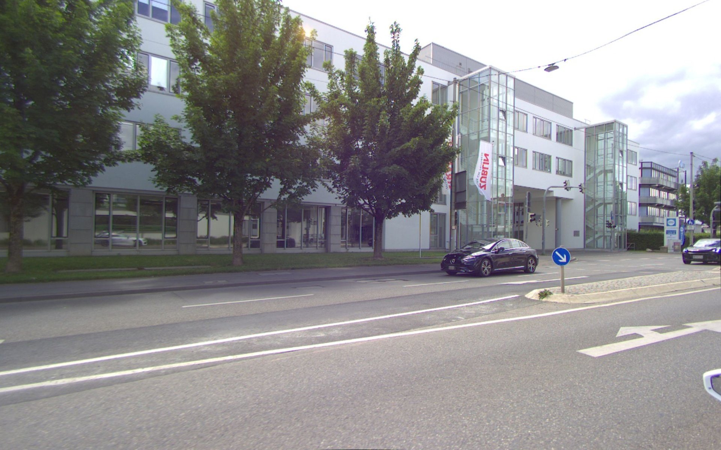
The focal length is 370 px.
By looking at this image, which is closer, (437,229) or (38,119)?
(38,119)

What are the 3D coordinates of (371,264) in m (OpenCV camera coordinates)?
(0.41, 1.70, 17.75)

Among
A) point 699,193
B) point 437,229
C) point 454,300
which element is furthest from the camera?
point 699,193

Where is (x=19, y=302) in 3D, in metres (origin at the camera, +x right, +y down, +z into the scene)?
(-8.06, 1.67, 8.66)

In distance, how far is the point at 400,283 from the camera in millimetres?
11851

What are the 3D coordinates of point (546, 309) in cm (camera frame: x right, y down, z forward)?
(366, 157, 739)

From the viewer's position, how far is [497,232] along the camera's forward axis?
31.8 m

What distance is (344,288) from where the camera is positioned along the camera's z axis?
10.9 metres

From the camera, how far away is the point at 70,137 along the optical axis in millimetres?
11762

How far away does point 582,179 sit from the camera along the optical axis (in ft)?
146

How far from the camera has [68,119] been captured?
11.2 meters

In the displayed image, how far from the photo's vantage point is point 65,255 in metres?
16.5

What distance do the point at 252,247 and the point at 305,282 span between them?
40.0ft

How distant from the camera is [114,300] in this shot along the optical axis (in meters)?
8.88

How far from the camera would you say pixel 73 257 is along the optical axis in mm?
16509

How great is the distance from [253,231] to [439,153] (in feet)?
47.0

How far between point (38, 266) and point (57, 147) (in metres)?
4.63

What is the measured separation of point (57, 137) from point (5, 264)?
17.8 feet

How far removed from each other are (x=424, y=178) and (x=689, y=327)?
13.2m

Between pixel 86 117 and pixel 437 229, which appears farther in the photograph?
pixel 437 229

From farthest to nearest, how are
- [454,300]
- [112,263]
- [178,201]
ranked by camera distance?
[178,201], [112,263], [454,300]

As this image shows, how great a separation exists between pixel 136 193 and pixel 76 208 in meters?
2.68
